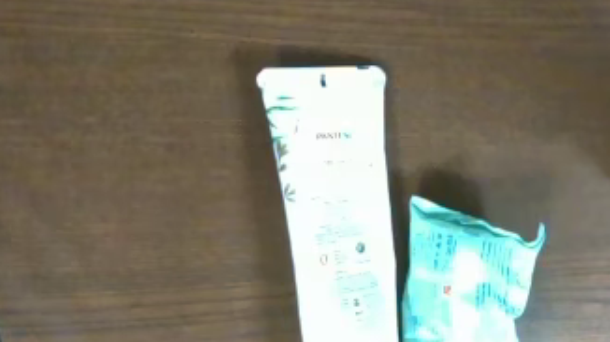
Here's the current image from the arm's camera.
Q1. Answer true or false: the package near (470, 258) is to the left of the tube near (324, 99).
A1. false

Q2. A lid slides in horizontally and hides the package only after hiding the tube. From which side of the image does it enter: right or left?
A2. left

